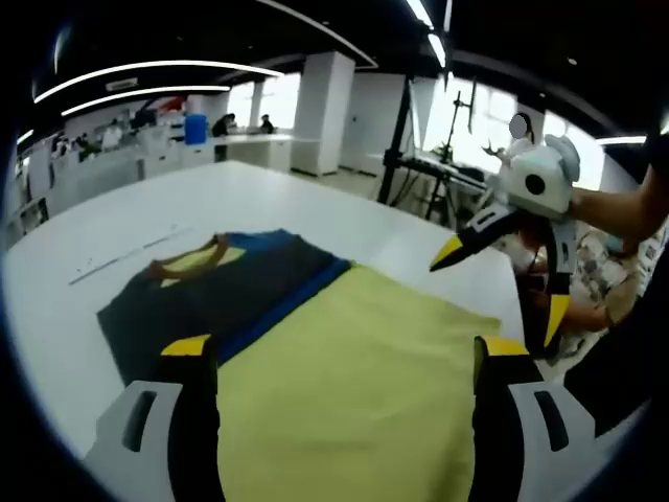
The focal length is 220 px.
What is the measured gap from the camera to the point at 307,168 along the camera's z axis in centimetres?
414.7

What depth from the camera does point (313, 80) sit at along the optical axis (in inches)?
138.75

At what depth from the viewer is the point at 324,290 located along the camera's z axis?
27.6 cm

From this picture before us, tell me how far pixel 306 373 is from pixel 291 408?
3.7 cm

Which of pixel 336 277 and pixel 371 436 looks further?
pixel 336 277

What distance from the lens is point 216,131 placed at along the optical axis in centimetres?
321.8

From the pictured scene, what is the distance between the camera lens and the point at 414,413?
14.6cm

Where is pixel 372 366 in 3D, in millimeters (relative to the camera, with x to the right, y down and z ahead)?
(27, 114, 189)

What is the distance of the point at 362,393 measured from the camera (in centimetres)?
16.2

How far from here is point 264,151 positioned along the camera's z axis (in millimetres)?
2628

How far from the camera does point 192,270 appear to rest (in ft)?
0.829

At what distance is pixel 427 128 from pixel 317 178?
2.471 meters

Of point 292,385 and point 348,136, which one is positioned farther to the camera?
point 348,136

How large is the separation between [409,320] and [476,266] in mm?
239

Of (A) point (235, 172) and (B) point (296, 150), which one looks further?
(B) point (296, 150)

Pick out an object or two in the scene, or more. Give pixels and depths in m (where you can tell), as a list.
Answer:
- thin pale strip (125, 253)
- white table (314, 209): 0.506 m
- yellow garment (345, 356): 0.196 m

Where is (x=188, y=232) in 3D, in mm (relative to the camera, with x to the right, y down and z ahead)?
(-285, -26, 336)

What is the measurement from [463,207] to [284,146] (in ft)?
7.964
